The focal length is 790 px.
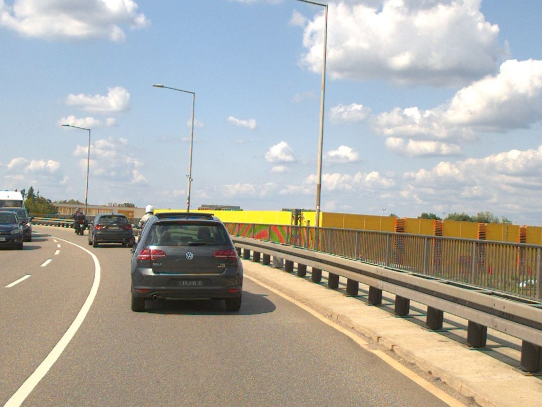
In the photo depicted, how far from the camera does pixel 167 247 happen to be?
36.7 feet

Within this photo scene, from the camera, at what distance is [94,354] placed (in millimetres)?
8254

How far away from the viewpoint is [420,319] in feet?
35.8

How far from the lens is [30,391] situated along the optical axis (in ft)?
21.4

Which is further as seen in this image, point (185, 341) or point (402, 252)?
point (402, 252)

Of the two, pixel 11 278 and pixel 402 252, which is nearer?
pixel 11 278

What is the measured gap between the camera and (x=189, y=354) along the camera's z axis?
839cm

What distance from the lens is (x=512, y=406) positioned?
243 inches

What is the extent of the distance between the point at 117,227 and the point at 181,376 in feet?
84.5

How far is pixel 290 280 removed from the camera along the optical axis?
16.7 metres

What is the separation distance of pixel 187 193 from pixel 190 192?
222 millimetres

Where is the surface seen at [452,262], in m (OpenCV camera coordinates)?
(3.79, 1.18, 16.55)

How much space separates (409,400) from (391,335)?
10.2 ft

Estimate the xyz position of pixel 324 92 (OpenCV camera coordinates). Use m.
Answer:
(1.86, -3.70, 27.76)

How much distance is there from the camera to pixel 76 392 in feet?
21.5

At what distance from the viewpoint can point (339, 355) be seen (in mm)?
8575

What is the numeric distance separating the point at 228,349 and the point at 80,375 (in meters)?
1.96

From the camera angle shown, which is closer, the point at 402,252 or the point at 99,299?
the point at 99,299

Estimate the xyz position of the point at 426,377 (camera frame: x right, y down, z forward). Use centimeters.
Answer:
(145, 155, 737)

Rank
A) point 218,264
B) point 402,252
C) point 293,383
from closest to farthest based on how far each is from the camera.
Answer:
point 293,383, point 218,264, point 402,252

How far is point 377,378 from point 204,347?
91.0 inches

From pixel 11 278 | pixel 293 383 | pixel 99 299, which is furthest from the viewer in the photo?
pixel 11 278

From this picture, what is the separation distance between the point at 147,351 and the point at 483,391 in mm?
3685
